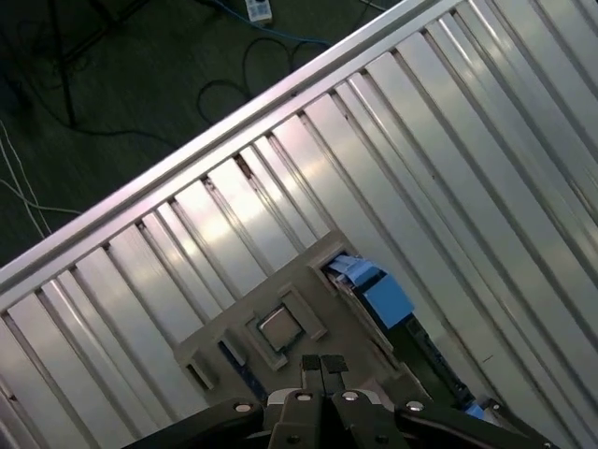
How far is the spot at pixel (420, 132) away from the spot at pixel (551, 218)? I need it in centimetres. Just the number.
16.7
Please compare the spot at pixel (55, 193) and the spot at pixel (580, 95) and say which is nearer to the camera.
spot at pixel (580, 95)
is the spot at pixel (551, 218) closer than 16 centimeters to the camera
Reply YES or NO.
NO
